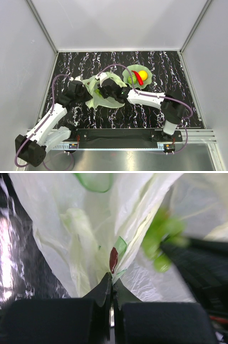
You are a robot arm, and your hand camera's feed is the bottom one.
[INFO] the bag near (71, 226) camera distance: 206 millimeters
[INFO] the point at (65, 203) camera distance: 205 millimeters
[INFO] the point at (213, 258) camera distance: 107 millimeters
